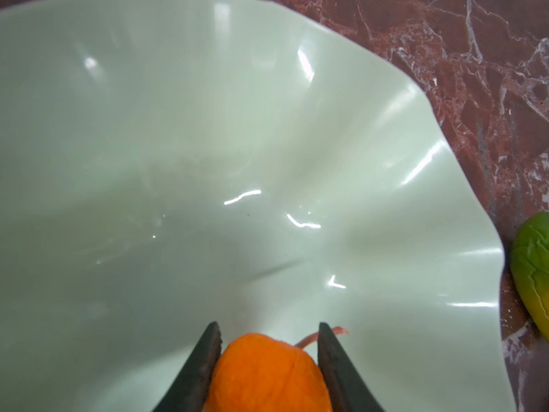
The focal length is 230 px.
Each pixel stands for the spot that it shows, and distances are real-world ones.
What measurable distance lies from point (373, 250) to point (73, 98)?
0.14 meters

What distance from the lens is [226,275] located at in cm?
12.2

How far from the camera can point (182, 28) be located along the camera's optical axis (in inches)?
2.81

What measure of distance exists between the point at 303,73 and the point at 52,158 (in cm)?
9.0

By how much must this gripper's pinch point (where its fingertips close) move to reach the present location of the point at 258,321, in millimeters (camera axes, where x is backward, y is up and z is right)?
(-32, -8, -6)

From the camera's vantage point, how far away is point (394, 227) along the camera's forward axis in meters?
0.12

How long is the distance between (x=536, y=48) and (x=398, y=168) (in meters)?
0.31

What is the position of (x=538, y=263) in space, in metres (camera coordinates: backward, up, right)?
(-0.184, -0.042, 0.205)

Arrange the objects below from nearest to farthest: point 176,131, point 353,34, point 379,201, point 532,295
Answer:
point 176,131 < point 379,201 < point 353,34 < point 532,295

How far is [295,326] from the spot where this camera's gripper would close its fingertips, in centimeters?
4.4

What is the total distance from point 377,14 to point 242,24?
0.16 meters

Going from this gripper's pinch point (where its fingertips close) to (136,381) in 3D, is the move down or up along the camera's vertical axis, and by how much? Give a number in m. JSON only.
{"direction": "down", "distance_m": 0.022}

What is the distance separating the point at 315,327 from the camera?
0.450ft

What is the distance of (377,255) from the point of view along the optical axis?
5.11 inches

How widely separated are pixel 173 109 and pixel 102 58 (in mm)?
23

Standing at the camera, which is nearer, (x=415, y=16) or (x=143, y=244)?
(x=143, y=244)

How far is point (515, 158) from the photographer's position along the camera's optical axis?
22.8 centimetres

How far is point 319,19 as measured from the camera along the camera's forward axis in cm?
16.2

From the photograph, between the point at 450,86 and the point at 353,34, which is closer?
the point at 353,34

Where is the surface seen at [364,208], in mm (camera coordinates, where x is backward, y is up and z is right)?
(-126, -1, 49)

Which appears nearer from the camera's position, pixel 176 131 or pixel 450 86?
pixel 176 131

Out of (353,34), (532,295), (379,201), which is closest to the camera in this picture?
(379,201)

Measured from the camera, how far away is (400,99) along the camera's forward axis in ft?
0.31

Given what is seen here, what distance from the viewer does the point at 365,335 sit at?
13.2cm

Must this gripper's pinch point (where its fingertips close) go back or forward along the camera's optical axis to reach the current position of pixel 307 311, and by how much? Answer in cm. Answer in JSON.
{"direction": "forward", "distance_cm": 4.2}

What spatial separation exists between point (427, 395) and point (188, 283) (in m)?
0.12

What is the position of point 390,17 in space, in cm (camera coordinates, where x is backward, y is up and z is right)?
(-18.5, 14.0, 9.2)
